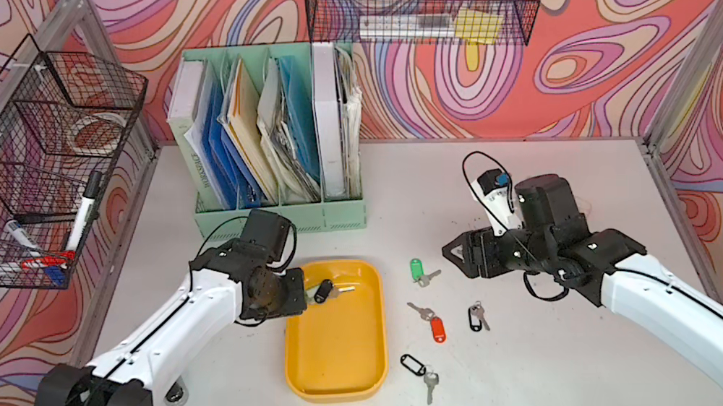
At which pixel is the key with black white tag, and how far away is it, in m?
(407, 360), 0.903 m
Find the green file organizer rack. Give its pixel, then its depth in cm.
(270, 134), 93.3 cm
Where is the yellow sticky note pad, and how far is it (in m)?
(471, 24), 0.931 m
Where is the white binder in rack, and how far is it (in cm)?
(327, 120), 95.4 cm
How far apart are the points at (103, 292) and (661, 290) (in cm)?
97.5
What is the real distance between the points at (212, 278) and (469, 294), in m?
0.539
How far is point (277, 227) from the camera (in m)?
0.721
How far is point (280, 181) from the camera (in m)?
1.036
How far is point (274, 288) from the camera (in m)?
0.733
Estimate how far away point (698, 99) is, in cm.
111.3
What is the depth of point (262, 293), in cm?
66.1
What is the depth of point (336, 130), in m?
0.975
